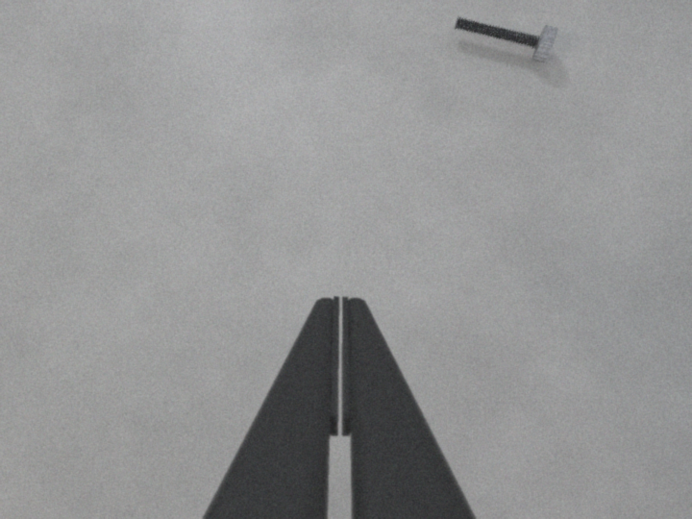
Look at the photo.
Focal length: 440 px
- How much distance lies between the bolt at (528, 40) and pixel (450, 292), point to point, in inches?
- They're about 4.7 inches apart.
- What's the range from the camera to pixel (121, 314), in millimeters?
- Looks like 174 millimeters.
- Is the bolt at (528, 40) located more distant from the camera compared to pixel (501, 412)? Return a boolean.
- True
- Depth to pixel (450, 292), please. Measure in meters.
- I'd say 0.172 meters.
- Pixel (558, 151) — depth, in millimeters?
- The depth is 188 millimeters.
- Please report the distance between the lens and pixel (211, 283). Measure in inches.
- Pixel (211, 283) sits about 7.0 inches away.
